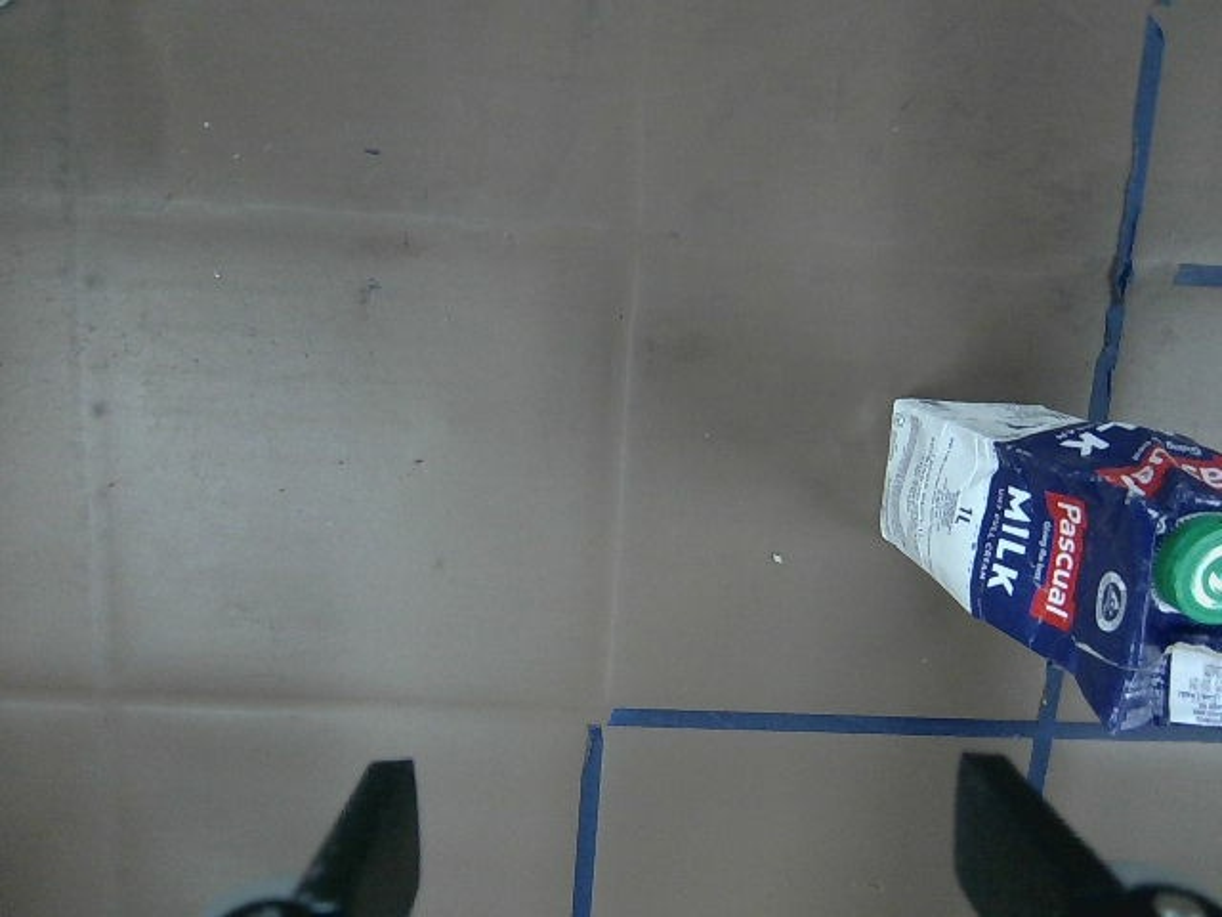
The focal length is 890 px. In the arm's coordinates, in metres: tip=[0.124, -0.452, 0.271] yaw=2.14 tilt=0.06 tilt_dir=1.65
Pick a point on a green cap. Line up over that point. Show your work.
Green cap: pixel (1190, 554)
Spot straight below the gripper: (616, 507)
Gap right in the image ≈ 0.154 m
Gap up in the image ≈ 0.016 m (as if seen from straight overhead; perspective puts the point's pixel below the landing spot)
Image right, in the arm's axes = (cos(yaw), sin(yaw)) = (cos(2.14), sin(2.14)) = (-0.539, 0.842)
Image up, in the arm's axes = (-sin(yaw), cos(yaw)) = (-0.842, -0.539)
Move = gap right × image right + gap up × image up = 0.154 × (-0.539, 0.842) + 0.016 × (-0.842, -0.539) = (-0.096, 0.121) m
New position = tip + move = (0.124, -0.452) + (-0.096, 0.121) = (0.028, -0.331) m
Length of the move = √((-0.096)² + 0.121²) = 0.154 m
Lined up to begin with (within 0.02 m)? 0.154 ≥ 0.02, so no
